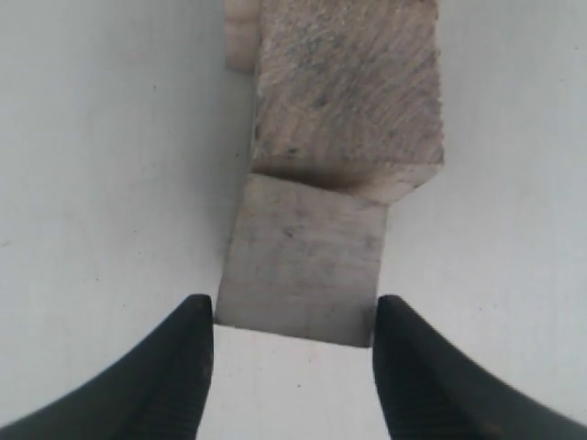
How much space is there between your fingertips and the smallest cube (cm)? 1.7
